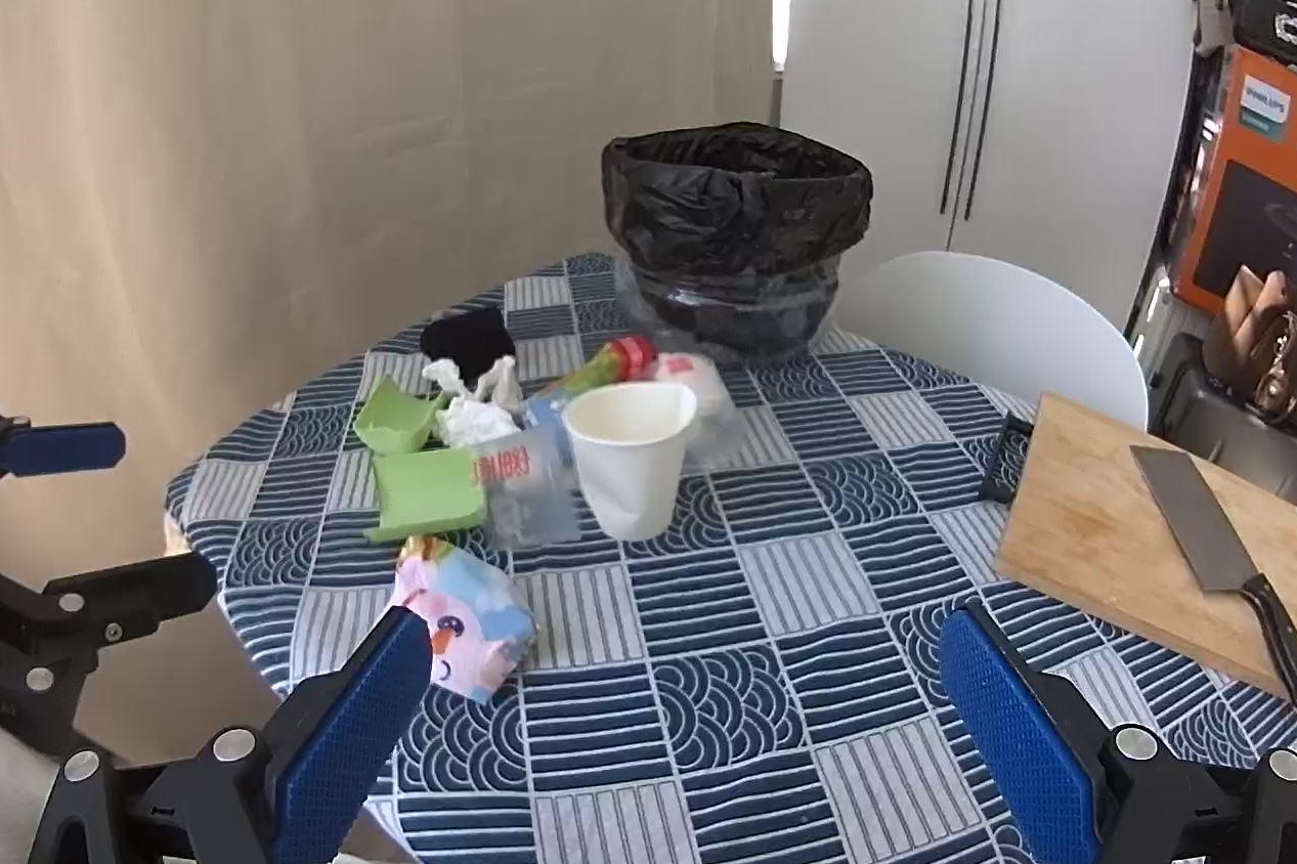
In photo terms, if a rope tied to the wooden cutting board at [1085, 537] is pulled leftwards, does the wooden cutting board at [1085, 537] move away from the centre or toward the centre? toward the centre
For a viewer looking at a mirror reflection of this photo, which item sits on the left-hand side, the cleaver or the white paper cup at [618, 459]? the cleaver
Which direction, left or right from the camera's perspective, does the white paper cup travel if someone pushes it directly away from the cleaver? left
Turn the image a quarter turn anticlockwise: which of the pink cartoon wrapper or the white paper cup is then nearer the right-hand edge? the pink cartoon wrapper
